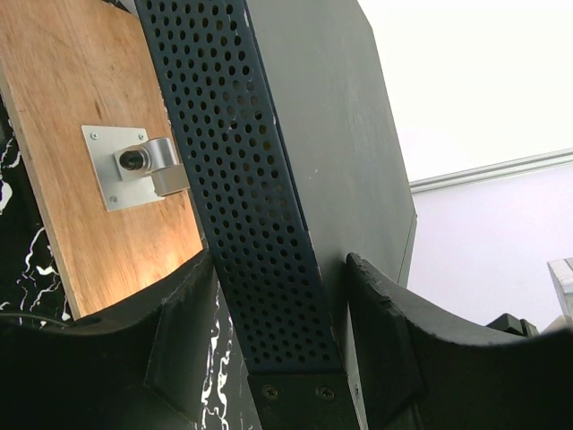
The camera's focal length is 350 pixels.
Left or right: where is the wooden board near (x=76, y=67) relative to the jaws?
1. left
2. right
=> 1
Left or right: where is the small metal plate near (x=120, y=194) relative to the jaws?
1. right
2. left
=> 2
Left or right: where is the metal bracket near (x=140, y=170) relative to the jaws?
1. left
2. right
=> 1
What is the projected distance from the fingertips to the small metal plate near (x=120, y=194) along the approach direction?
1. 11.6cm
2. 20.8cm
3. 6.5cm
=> 2
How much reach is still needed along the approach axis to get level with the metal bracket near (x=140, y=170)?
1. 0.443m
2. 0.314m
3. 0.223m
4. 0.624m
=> 3
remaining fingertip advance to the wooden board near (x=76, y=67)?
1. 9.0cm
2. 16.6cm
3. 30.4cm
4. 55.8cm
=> 3
